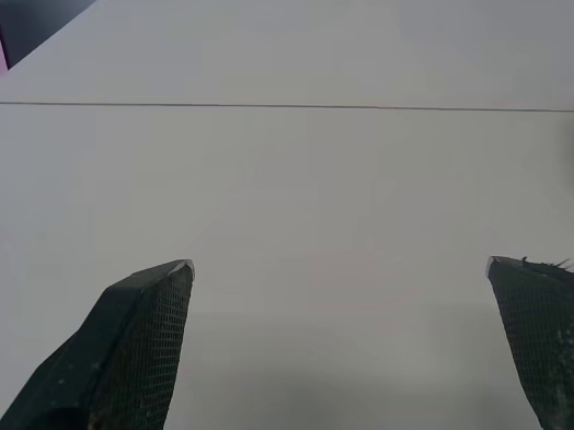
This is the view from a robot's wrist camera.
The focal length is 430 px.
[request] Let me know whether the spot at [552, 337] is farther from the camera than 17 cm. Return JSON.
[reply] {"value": false}
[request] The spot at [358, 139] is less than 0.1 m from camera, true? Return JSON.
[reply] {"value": false}
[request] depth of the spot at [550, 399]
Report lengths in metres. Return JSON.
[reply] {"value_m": 0.071}
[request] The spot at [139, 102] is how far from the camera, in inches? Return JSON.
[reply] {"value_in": 10.2}
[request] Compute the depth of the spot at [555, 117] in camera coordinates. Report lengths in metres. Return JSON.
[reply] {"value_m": 0.189}
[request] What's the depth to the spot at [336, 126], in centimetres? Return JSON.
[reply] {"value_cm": 21.4}
